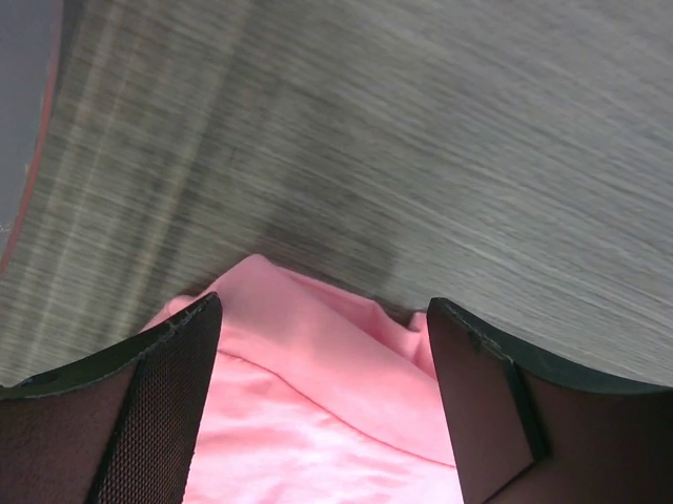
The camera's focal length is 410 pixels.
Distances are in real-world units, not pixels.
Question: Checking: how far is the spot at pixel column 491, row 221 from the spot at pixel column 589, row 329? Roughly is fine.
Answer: Approx. 8 cm.

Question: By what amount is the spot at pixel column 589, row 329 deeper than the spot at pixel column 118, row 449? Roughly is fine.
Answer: Approx. 12 cm.

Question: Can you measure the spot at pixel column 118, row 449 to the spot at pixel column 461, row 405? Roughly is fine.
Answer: Approx. 8 cm.

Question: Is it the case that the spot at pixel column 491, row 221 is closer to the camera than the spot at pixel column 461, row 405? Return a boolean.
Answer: False

